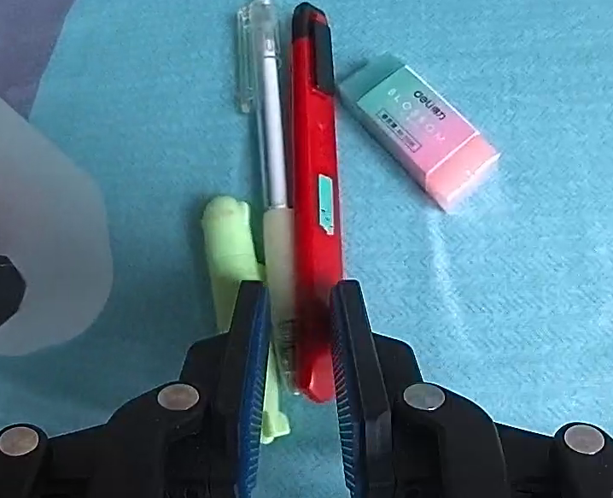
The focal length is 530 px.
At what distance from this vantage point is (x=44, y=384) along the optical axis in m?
0.15

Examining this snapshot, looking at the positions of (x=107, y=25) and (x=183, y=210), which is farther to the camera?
(x=107, y=25)

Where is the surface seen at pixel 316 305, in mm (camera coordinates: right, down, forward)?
(2, 14, 133)

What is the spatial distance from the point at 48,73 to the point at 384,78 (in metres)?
0.14

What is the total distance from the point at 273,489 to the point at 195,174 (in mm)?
96

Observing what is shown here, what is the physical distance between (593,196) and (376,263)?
6.3 centimetres

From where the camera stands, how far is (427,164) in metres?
0.13

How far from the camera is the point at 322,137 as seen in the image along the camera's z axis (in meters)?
0.15

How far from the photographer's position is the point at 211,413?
82 mm

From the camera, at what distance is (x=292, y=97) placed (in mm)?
153

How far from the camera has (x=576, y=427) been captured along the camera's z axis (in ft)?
0.24

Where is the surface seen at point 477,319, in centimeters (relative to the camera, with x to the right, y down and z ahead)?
(4.3, 1.9, 12.9)

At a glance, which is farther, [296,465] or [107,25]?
[107,25]

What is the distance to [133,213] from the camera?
6.44 inches

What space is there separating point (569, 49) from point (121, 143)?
0.15 m

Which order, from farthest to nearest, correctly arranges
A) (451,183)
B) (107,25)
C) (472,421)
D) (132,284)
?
(107,25)
(132,284)
(451,183)
(472,421)

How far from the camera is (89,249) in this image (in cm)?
14.8

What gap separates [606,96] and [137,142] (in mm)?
154

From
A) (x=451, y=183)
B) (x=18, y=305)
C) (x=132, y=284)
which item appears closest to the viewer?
(x=18, y=305)

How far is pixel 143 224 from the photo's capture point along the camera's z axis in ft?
0.53

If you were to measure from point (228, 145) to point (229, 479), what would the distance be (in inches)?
4.40

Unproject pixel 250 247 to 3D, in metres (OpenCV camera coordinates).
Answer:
(-0.015, 0.000, 0.143)
